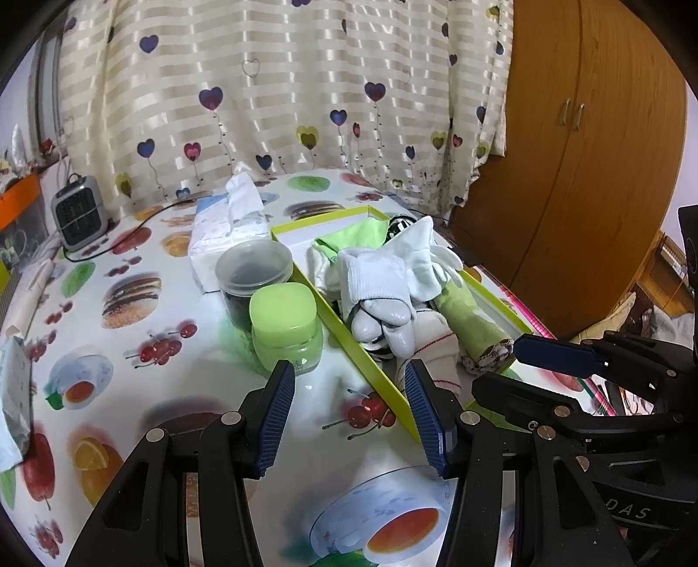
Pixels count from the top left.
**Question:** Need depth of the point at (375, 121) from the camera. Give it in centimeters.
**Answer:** 69 cm

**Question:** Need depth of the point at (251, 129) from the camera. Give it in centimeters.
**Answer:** 55 cm

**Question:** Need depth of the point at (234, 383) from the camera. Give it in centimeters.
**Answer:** 20 cm

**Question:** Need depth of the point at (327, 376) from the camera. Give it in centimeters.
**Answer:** 21 cm

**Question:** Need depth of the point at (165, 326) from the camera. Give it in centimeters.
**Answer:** 23 cm

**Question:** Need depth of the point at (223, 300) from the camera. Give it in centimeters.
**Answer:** 27 cm

